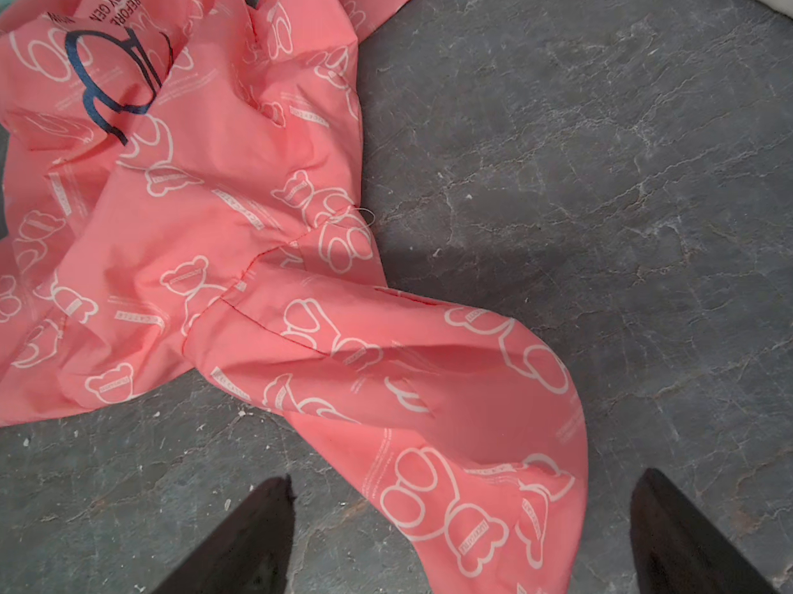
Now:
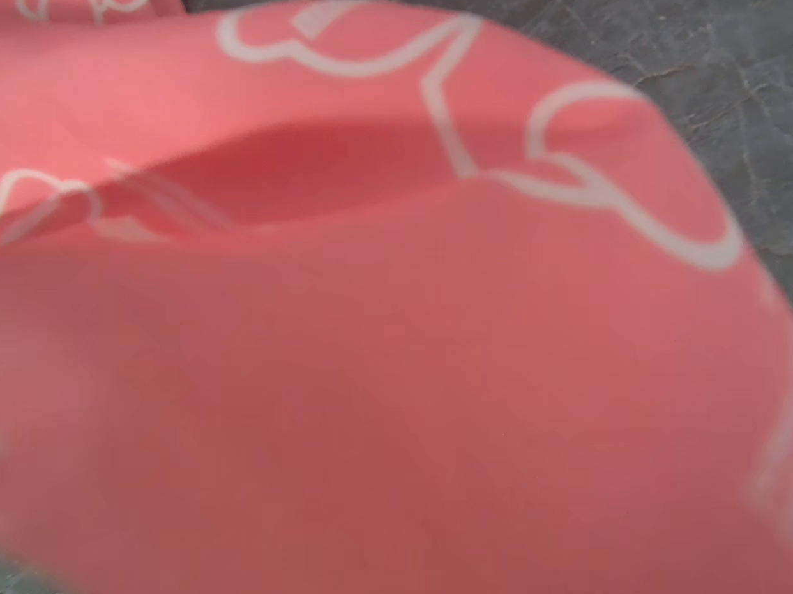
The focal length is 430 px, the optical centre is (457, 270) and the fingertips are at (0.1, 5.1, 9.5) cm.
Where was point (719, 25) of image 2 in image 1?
[614, 295]
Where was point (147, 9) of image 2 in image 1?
[371, 259]
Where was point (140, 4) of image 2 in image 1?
[369, 257]
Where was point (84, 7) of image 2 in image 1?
[345, 255]
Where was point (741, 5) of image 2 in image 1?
[622, 288]
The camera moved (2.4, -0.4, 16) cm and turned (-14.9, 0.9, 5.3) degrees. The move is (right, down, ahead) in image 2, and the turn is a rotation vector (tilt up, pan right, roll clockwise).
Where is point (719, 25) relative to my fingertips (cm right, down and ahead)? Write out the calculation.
Match in image 1: (614, 295)
Lens distortion: small, but non-square pixels can throw off triangulation
Depth ≈ 11.9 cm
Right of the camera ≈ 7.3 cm
Down from the camera ≈ -6.4 cm
Offset = (right, down, depth) − fingertips = (7.3, -6.4, 11.9) − (0.1, 5.1, 9.5) = (7.2, -11.5, 2.4) cm
If I closed now, would that point be between the fingertips? no
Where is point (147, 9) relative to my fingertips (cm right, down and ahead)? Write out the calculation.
Match in image 1: (371, 259)
Lens distortion: small
Corrected for the turn = (371, 259) rotated by (14.9, -0.9, -5.3) degrees = (354, 153)
Parallax in x = 354 − 147 = 207 px
Pixels from centre = 354 − 457 = -103 px
Depth = (focal length × move right − pixels from centre × move ahead) / parallax = (430 × 2.4 − (-103) × 16) / 207 = (1032 − (-1648)) / 207 = 2680 / 207 = 12.9 cm
Right of the camera ≈ -9.3 cm
Down from the camera ≈ -7.3 cm
Offset = (right, down, depth) − fingertips = (-9.3, -7.3, 12.9) − (0.1, 5.1, 9.5) = (-9.4, -12.4, 3.4) cm
If I closed now, would that point be between the fingertips? no
